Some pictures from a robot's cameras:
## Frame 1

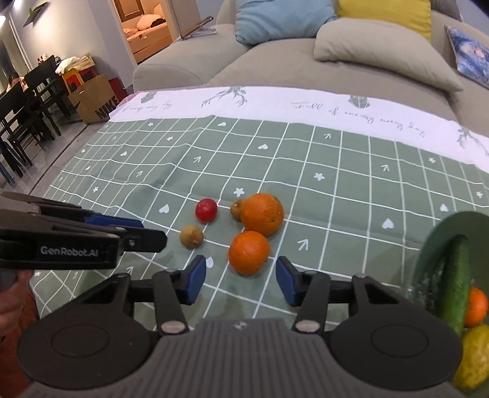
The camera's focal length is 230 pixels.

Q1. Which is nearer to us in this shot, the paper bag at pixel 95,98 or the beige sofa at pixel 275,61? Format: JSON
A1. {"value": "beige sofa"}

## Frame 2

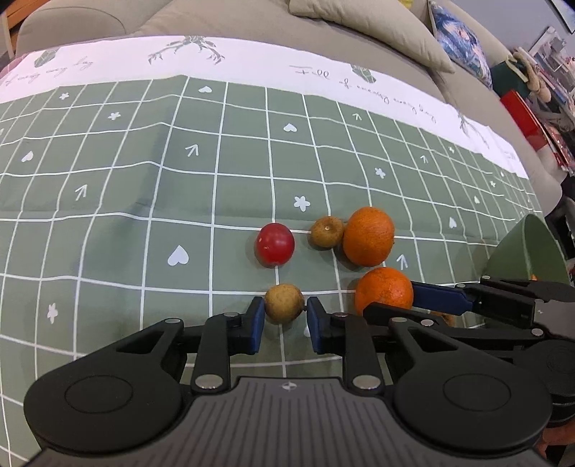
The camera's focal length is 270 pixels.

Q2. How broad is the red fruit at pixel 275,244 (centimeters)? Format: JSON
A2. {"value_cm": 2.7}

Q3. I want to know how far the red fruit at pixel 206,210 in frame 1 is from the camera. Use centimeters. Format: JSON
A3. {"value_cm": 26.7}

